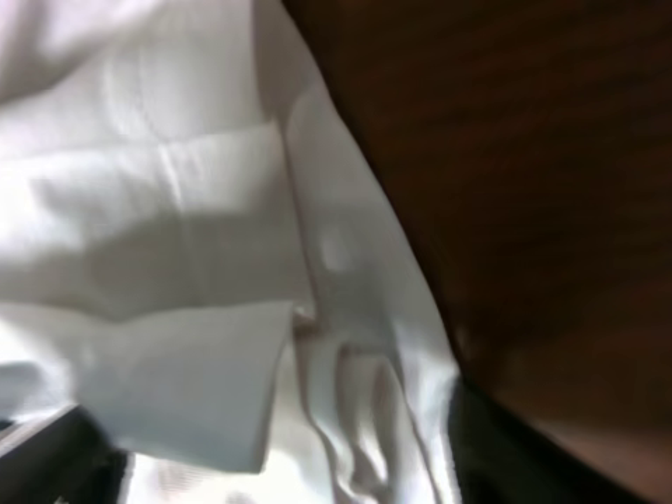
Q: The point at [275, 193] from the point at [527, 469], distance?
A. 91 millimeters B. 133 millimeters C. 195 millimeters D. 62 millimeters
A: D
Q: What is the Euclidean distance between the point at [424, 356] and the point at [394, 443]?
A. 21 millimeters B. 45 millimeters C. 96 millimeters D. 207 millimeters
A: A
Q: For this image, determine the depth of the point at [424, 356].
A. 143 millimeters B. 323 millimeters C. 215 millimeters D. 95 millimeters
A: D
